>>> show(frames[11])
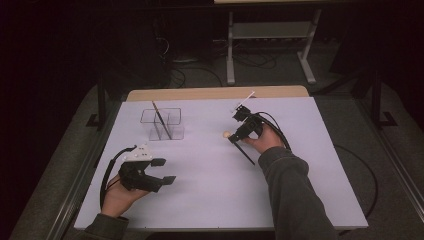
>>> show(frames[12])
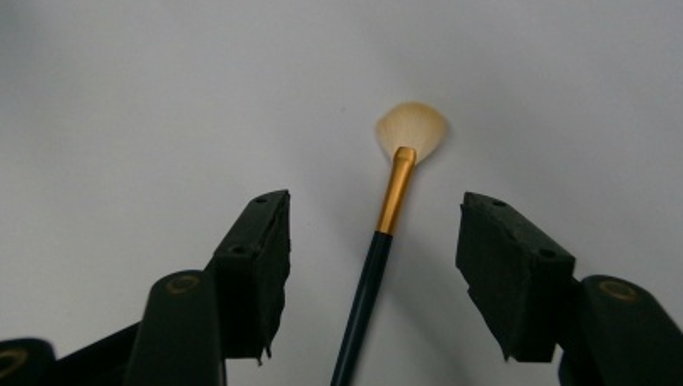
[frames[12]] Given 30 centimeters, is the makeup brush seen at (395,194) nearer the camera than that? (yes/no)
yes
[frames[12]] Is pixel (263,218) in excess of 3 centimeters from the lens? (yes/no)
yes
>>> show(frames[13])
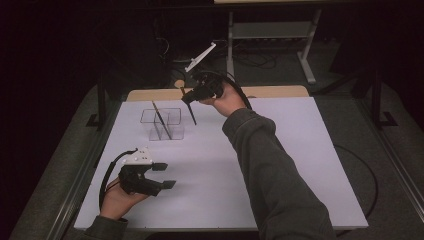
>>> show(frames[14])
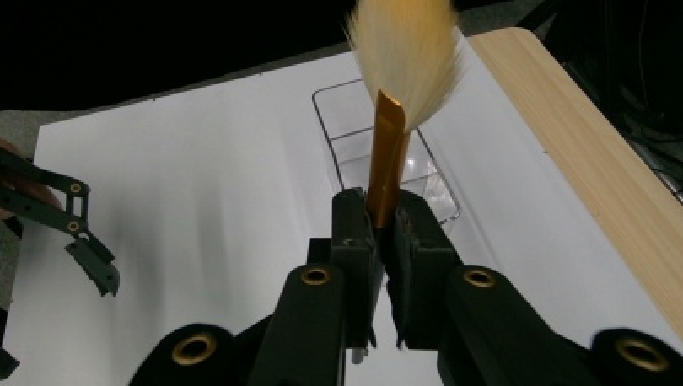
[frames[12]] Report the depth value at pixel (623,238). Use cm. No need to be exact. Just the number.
13
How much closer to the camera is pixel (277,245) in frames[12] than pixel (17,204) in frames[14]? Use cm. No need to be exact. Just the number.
12
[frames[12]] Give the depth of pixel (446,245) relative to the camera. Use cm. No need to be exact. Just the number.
14
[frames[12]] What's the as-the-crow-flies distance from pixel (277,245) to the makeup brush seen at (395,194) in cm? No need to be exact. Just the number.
7
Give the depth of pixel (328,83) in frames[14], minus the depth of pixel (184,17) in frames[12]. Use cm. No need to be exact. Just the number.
23
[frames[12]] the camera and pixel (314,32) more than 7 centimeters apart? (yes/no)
yes
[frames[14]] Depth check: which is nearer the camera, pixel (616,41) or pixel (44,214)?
pixel (44,214)
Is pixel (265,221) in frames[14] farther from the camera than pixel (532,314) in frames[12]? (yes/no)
yes
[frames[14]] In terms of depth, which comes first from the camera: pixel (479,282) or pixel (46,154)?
pixel (479,282)
